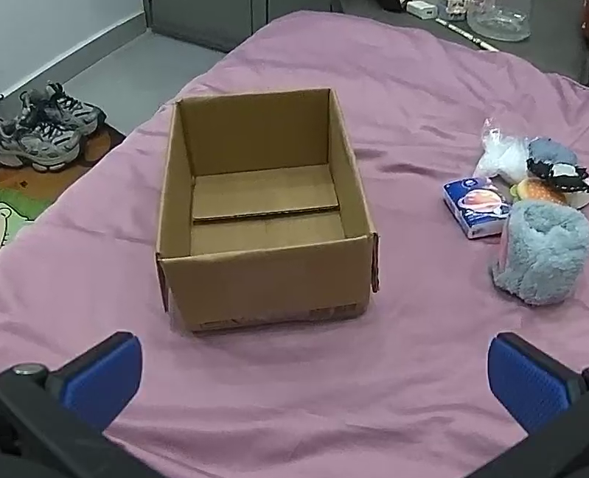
Of the surface at (265, 381) and the surface at (439, 27), nearest the camera position is the surface at (265, 381).
The depth at the surface at (47, 275) is 18 in.
Between the surface at (246, 160) and the surface at (340, 362), the one more in the foreground is the surface at (340, 362).
